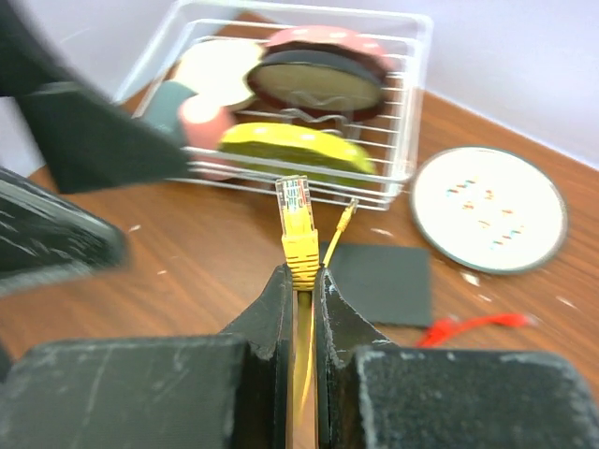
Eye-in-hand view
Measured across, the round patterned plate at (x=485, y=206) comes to 203 mm.
